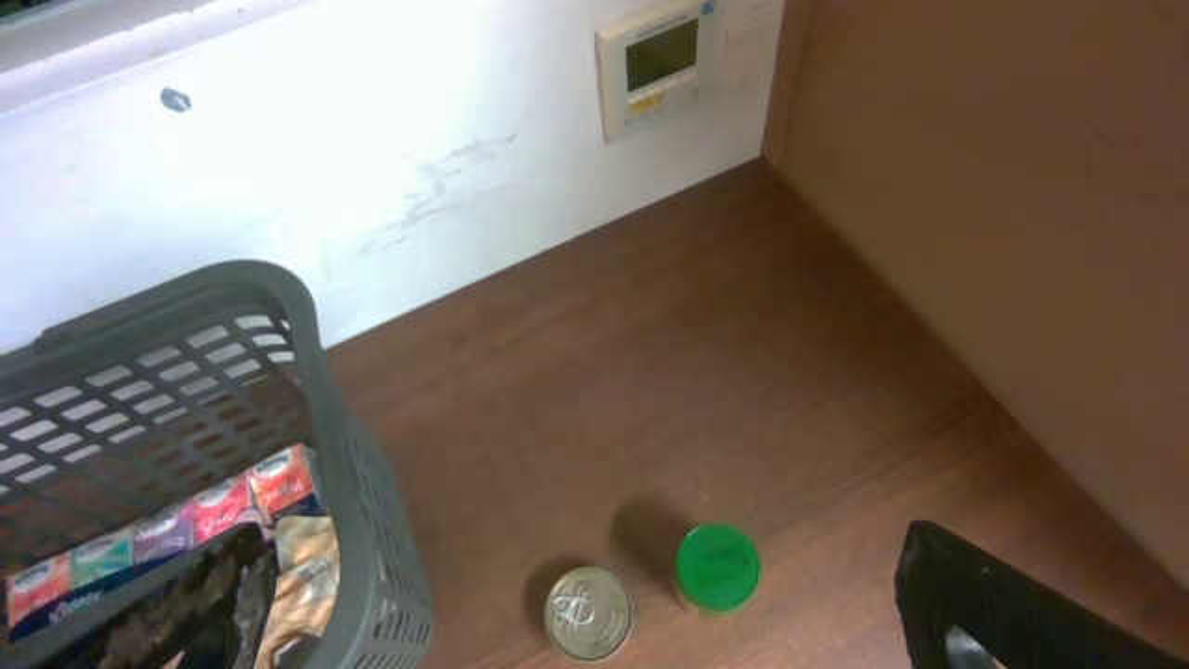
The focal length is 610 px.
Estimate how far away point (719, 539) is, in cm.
48.5
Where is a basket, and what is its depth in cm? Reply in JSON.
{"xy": [171, 387], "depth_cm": 46.5}
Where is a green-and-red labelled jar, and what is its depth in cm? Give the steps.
Location: (716, 554)
Opposite edges: (718, 524), (718, 614)
Size in pixels = 614 - 524 = 90 px
Physical size ≈ 6.7 cm
Distance = focal length · physical size / size in pixels = 610 · 6.7 / 90 = 45.4 cm
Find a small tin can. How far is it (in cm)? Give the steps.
Location: (587, 604)
Opposite edges: (545, 614), (632, 614)
Size in pixels = 632 - 545 = 87 px
Physical size ≈ 7.5 cm
Distance = focal length · physical size / size in pixels = 610 · 7.5 / 87 = 52.6 cm
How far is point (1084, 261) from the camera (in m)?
0.47
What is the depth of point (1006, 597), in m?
0.07
